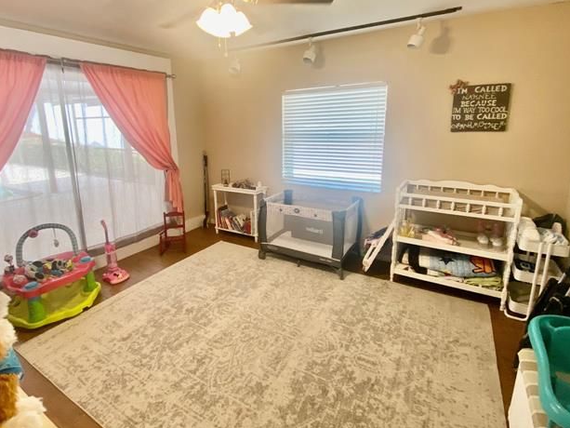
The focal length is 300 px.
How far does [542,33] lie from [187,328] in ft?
11.2

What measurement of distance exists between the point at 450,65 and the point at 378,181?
119cm

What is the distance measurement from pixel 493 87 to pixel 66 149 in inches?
146

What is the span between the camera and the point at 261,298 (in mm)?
2518

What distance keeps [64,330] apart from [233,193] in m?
2.38

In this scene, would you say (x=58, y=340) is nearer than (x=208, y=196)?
Yes

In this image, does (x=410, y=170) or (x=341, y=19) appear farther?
(x=410, y=170)

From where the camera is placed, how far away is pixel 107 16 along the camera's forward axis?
2.08 m

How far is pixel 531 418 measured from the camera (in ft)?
4.20

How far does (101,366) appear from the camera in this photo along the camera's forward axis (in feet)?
5.99

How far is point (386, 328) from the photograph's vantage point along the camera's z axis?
2.21 m

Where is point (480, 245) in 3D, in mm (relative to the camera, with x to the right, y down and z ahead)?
(1579, 236, 2576)

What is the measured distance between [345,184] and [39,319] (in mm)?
2937

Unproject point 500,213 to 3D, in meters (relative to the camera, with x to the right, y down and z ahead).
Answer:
(1.68, -0.02, 2.47)

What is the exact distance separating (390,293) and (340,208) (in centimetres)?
89

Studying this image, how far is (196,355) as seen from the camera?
1915mm

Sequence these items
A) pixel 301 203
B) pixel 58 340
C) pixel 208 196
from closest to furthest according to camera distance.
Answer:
1. pixel 58 340
2. pixel 301 203
3. pixel 208 196

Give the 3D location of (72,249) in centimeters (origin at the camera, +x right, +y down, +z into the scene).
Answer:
(-204, 33, 274)

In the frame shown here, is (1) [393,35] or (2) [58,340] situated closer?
(2) [58,340]

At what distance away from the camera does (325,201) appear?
11.1 feet

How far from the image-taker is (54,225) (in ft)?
7.48

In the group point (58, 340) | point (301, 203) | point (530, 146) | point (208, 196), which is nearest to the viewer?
point (58, 340)

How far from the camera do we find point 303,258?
3026 millimetres
